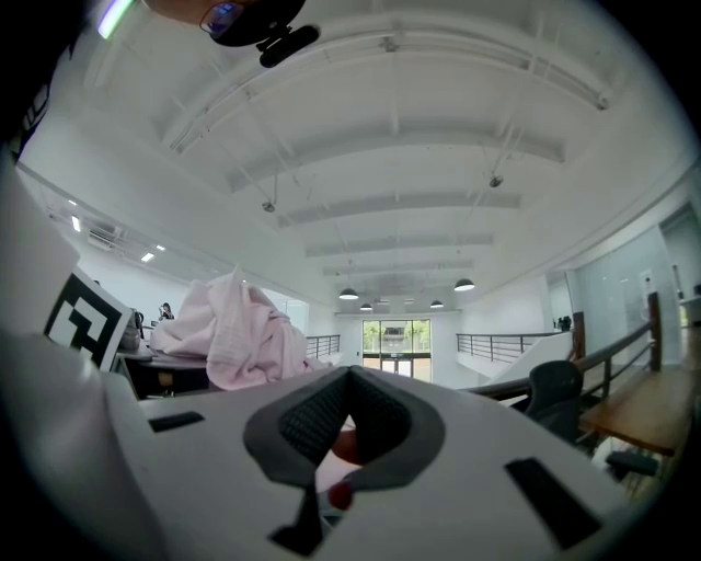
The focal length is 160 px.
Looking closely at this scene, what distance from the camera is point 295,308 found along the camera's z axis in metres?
5.707

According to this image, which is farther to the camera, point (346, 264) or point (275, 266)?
point (346, 264)

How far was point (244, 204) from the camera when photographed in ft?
8.835

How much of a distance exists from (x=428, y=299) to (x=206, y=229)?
7125 mm

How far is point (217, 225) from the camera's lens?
7.517ft

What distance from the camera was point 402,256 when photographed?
16.170 ft

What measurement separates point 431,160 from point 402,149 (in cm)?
60.7

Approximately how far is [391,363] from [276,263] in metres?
5.652

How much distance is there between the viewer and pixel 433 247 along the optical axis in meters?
4.176

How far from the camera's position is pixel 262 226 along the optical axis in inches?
129.39

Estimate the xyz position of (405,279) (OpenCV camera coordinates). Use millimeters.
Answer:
(2002, -107, 5996)

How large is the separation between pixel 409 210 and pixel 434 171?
1.029m

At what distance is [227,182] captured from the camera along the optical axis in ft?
7.208

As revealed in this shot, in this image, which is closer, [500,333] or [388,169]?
[388,169]

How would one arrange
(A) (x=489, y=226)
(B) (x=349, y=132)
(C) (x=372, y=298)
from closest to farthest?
(B) (x=349, y=132), (A) (x=489, y=226), (C) (x=372, y=298)

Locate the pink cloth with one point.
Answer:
[237, 328]

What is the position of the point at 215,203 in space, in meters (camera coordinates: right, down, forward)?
(-2.346, -1.366, 2.194)

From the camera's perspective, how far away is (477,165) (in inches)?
76.56
